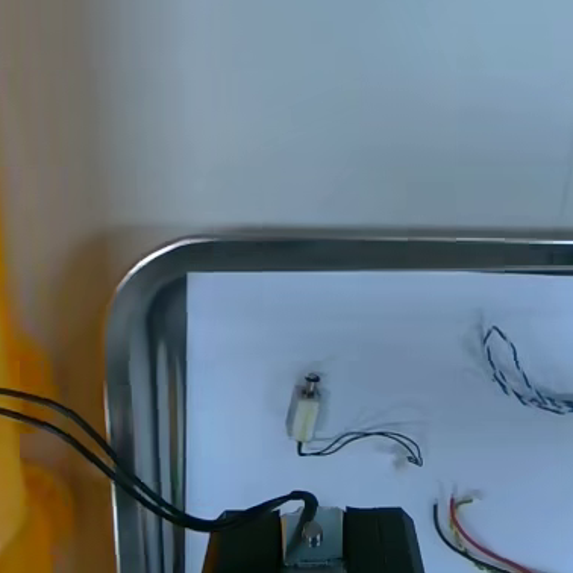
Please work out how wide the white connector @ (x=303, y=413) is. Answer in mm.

Approximately 13 mm

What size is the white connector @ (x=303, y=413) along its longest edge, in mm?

Approximately 30 mm

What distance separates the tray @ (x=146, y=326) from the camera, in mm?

Approximately 221 mm

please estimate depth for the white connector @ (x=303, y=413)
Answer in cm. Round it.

Approximately 25 cm

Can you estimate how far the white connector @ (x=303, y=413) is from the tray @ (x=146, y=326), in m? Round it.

Approximately 0.08 m

